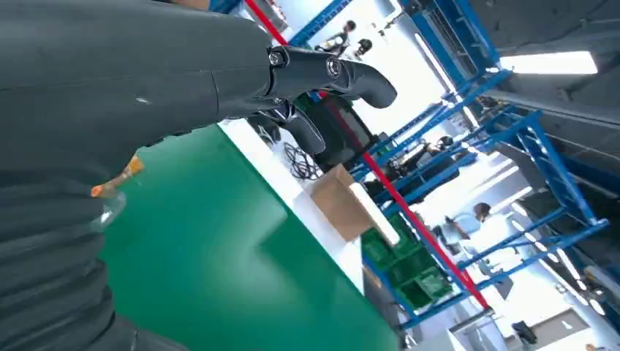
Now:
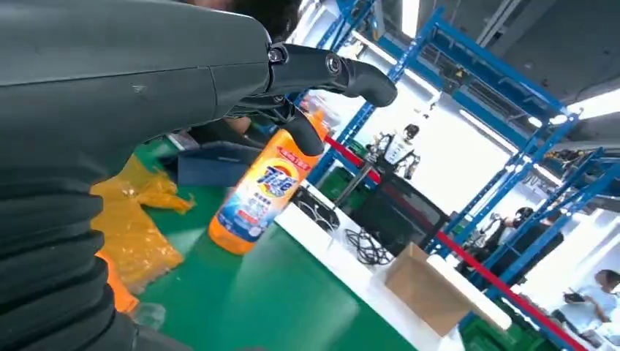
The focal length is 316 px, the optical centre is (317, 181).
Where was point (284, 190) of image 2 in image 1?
hidden
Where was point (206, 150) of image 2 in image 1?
hidden
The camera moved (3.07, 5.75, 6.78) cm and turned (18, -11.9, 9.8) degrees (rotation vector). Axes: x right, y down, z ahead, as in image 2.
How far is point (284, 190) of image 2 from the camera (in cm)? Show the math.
Same point in image 1: hidden, so can't triangulate
Depth by eye ≈ 47.1 cm
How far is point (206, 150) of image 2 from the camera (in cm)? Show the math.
Same point in image 1: hidden, so can't triangulate
Depth by eye ≈ 57.8 cm
